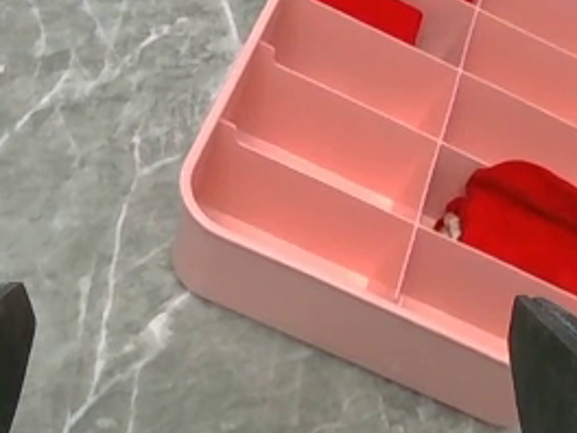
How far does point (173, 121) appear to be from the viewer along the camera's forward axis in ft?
1.675

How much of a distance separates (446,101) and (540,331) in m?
0.382

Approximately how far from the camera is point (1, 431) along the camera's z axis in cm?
13.8

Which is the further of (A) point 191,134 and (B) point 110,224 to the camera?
(A) point 191,134

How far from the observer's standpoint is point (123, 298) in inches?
17.52

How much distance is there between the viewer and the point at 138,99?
1.678 ft

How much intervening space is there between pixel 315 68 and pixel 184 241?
17.4cm

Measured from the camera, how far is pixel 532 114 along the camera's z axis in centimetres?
51.3

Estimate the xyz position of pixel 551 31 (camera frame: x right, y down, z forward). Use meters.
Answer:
(0.187, -0.131, 0.601)

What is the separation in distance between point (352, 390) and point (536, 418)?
332 millimetres

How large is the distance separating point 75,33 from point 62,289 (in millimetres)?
171

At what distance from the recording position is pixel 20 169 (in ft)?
1.525

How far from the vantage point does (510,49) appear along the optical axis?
1.819 feet

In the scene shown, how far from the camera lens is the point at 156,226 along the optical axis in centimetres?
47.2

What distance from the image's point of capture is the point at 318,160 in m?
0.517

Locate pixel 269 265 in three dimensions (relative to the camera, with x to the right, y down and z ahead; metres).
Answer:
(-0.008, 0.023, 0.396)

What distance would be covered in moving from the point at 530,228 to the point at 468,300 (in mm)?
52

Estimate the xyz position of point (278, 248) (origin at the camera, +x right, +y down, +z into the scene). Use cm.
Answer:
(-0.5, 1.8, 48.0)

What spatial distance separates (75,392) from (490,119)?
292 mm
